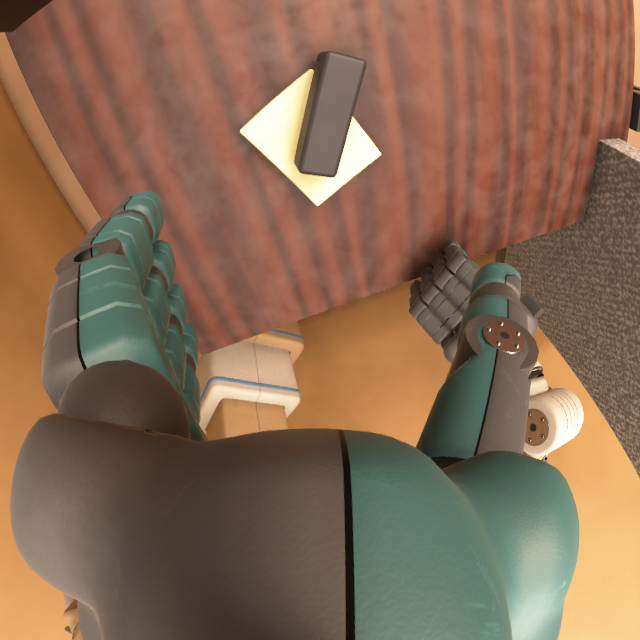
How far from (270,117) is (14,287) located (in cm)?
81.4

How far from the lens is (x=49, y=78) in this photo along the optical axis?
0.190m

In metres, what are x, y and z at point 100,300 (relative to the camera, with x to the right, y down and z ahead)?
(-0.049, -0.004, 0.062)

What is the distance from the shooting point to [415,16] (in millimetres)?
239

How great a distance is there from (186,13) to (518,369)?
0.378 metres

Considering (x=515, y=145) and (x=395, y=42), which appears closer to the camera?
(x=395, y=42)

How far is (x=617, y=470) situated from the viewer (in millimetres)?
725

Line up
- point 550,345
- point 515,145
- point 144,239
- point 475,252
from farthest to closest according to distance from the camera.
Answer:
1. point 550,345
2. point 475,252
3. point 515,145
4. point 144,239

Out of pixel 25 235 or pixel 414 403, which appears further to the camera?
pixel 414 403

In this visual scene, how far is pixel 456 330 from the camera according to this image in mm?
404

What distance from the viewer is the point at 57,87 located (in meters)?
0.201

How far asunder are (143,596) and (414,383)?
1265mm

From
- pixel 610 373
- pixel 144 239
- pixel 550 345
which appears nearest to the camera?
pixel 144 239

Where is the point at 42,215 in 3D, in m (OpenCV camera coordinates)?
(-0.882, -0.332, 0.750)

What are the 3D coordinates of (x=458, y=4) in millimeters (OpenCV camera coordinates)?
(157, -358, 228)

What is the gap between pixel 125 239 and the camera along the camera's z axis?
97 mm

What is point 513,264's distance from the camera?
0.836 m

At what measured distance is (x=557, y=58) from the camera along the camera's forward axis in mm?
274

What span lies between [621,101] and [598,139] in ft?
0.344

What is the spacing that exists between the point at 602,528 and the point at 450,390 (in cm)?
120.5

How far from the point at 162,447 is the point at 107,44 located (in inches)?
14.75

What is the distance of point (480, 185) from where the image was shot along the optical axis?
1.350 ft

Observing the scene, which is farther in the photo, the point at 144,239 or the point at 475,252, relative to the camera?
the point at 475,252
